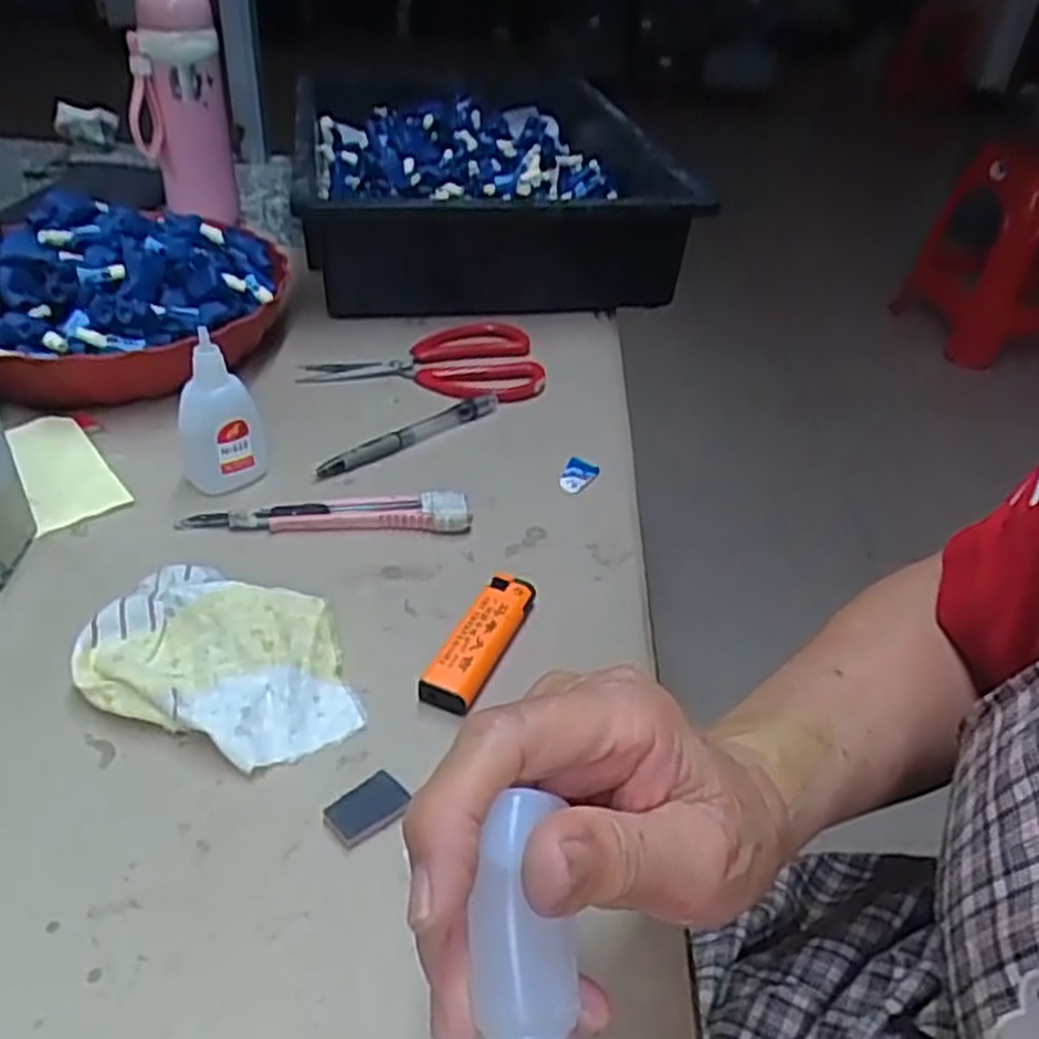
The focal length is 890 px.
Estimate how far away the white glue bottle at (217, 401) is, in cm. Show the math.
Edges: (202, 326), (227, 493)
Real span across the view ≈ 9.1 cm
Span in pixels = √((227 - 202)² + (493 - 326)²) = 169 px
Distance = focal length · real span / span in pixels = 890 · 9.1 / 169 = 47.9 cm
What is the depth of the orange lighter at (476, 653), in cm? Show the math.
Edges: (521, 579), (435, 707)
Real span across the view ≈ 7.1 cm
Span in pixels = √((521 - 435)² + (707 - 579)²) = 154 px
Distance = focal length · real span / span in pixels = 890 · 7.1 / 154 = 41.0 cm
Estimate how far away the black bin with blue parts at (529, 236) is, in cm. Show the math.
Edges: (291, 204), (717, 206)
Real span across the view ≈ 37.9 cm
Span in pixels = √((717 - 291)² + (206 - 204)²) = 426 px
Distance = focal length · real span / span in pixels = 890 · 37.9 / 426 = 79.2 cm
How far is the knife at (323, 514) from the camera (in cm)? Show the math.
Edges: (179, 520), (472, 520)
Real span across the view ≈ 15.6 cm
Span in pixels = 472 - 179 = 293 px
Distance = focal length · real span / span in pixels = 890 · 15.6 / 293 = 47.4 cm
